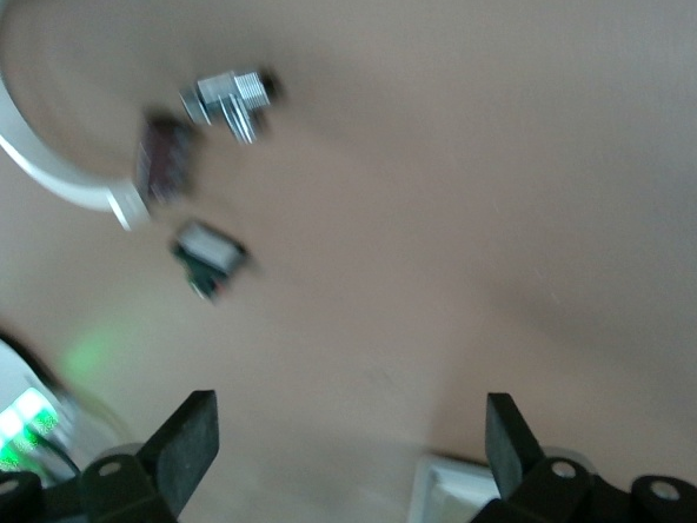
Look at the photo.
> Can you tell me the distance from the gripper's fingers to the white curved bracket located at (83, 187)? (Unit: millimeters) Use a full sentence.
The distance separating the white curved bracket located at (83, 187) from the fingertips is 313 millimetres.
